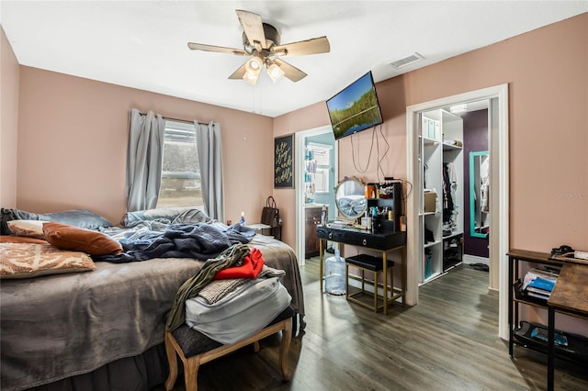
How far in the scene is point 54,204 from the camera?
9.46 feet

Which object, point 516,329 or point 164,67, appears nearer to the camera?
point 516,329

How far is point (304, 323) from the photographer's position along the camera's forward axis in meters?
2.31

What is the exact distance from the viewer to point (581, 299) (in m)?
1.21

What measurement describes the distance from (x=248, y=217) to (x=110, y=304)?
118 inches

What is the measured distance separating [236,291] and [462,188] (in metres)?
4.31

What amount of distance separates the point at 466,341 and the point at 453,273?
76.5 inches

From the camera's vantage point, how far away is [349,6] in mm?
1843

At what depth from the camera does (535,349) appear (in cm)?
186

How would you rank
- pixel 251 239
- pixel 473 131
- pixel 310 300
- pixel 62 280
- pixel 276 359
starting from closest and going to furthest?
pixel 62 280 → pixel 276 359 → pixel 251 239 → pixel 310 300 → pixel 473 131

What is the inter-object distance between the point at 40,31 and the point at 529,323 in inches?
180

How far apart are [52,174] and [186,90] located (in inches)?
70.0

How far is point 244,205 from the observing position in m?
4.41

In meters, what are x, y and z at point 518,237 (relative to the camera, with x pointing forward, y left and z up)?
(2.15, -1.84, -0.34)

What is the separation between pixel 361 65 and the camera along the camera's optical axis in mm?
2699

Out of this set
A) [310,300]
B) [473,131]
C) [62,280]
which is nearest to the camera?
[62,280]

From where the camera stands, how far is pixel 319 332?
7.51ft

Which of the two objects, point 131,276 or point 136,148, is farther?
point 136,148

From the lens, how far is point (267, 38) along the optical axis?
2.03m

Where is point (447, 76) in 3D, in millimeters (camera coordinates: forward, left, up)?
(2529, -1481, 1145)

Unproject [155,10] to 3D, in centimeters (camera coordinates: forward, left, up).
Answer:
(190, 100, 133)

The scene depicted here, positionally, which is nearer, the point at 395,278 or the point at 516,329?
the point at 516,329

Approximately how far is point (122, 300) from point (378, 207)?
99.0 inches
